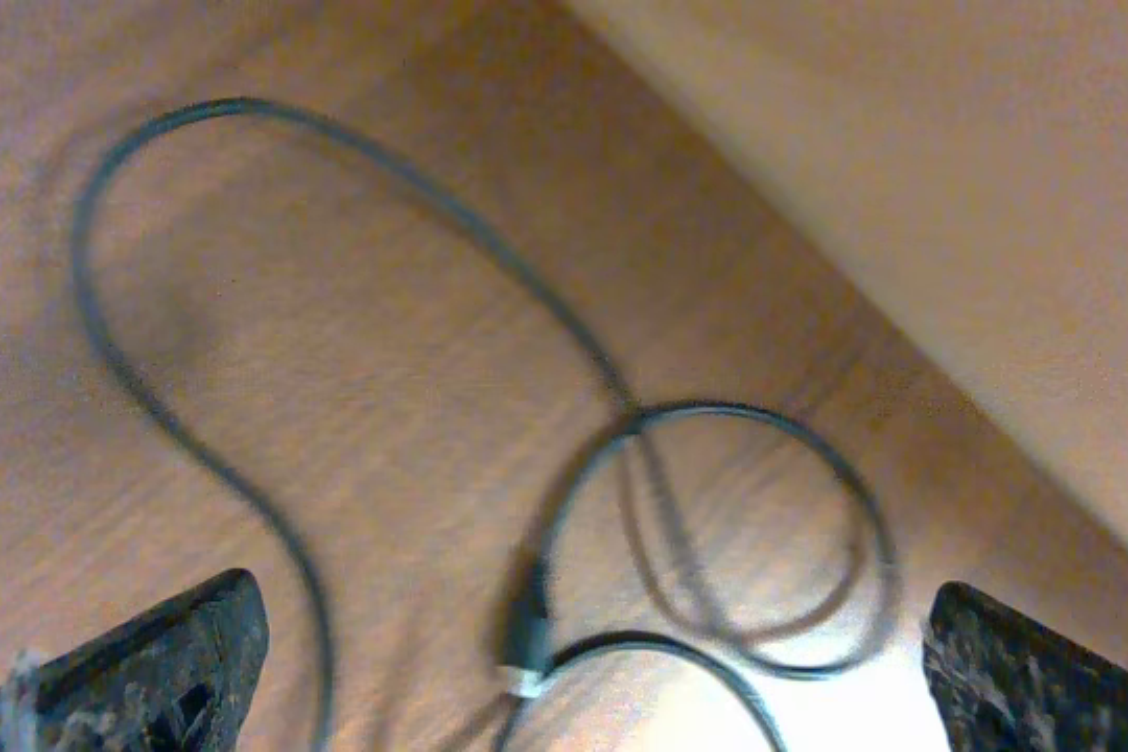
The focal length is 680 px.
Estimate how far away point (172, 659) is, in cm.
7.4
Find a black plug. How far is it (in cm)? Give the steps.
Pixel: (527, 650)
Endpoints: (526, 577), (526, 696)
Apparent size = 696 - 577 = 119 px
Physical size ~ 4.6 cm
Depth = focal length * physical size / apparent size = 680 * 4.6 / 119 = 26.3 cm
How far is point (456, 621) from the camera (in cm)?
27.7
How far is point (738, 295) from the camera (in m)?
0.338
